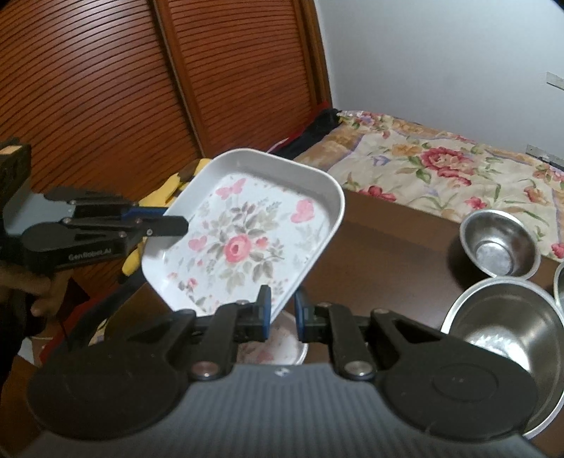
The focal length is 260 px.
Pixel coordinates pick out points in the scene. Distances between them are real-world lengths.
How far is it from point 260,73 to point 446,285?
1.043 m

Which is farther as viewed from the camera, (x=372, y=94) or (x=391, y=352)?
(x=372, y=94)

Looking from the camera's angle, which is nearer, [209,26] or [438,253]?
[438,253]

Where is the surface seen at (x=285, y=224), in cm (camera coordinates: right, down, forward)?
(0.2, -0.4, 18.7)

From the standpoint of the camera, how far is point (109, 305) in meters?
0.674

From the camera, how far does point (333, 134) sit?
1.180m

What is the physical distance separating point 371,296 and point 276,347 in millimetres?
125

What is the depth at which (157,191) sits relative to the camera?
2.438 ft

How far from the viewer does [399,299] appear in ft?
0.901

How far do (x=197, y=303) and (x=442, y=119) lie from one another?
217.1 centimetres

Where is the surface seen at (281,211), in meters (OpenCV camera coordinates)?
(-0.001, -0.014, 0.194)

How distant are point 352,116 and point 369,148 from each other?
0.301 meters

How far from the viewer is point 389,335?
0.232ft

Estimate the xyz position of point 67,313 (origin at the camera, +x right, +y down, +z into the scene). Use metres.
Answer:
(-0.689, 0.265, 0.587)

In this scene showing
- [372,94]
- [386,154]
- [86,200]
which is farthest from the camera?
[372,94]

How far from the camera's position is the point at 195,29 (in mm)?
662

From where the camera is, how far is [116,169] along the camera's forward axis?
0.692m

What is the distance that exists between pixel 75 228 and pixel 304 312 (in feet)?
0.591

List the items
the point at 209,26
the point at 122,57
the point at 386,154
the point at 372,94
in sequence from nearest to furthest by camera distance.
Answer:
the point at 122,57 → the point at 209,26 → the point at 386,154 → the point at 372,94

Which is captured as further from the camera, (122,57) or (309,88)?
(309,88)

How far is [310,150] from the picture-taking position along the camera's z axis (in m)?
1.087

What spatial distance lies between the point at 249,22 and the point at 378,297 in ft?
3.548

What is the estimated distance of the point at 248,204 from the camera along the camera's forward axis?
0.683 feet
